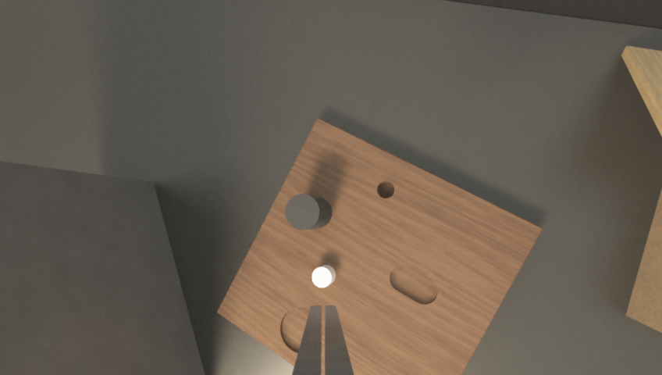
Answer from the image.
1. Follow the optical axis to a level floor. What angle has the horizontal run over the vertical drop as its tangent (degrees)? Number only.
15
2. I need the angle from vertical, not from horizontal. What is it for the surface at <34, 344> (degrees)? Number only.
0
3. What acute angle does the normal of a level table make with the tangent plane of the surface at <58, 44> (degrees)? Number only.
90
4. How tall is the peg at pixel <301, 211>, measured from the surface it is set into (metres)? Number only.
0.03
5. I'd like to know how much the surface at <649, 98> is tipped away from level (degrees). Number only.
89
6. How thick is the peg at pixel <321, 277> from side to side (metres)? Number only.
0.01
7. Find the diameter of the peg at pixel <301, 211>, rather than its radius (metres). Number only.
0.02
